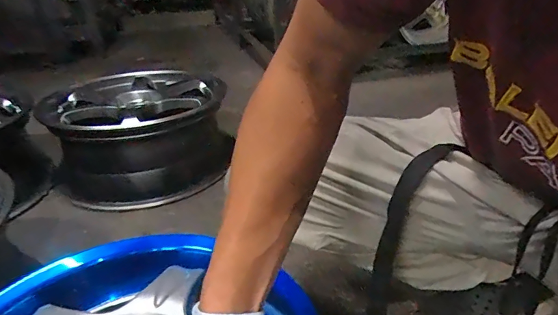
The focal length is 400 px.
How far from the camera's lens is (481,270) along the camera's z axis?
529mm

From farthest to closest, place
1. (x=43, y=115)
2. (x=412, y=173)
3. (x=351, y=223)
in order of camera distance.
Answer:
(x=43, y=115) → (x=351, y=223) → (x=412, y=173)

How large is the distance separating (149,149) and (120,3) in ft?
5.265

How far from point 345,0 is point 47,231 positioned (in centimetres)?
84.3

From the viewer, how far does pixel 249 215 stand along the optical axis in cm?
31.6

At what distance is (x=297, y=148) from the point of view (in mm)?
328

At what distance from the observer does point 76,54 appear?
210.5 cm

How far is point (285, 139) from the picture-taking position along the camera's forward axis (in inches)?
12.80

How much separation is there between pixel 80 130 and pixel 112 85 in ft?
1.036

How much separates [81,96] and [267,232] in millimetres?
888

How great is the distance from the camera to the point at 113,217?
2.922 feet

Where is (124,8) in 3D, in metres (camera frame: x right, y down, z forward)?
(-0.858, -0.828, 2.200)

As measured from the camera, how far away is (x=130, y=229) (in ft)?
2.871

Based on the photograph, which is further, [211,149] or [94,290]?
[211,149]

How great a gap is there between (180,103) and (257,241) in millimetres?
725

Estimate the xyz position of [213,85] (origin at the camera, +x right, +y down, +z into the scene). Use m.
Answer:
(-0.188, -0.205, 1.126)

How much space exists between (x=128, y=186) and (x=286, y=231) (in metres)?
0.683

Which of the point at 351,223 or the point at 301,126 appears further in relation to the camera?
the point at 351,223

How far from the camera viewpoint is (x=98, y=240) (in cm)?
85.9

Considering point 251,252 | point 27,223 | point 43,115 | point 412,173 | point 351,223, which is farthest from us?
point 43,115

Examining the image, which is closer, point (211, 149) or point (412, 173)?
point (412, 173)

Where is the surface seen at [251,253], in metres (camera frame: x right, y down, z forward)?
(-0.022, 0.076, 0.314)

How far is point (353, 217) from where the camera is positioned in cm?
49.1
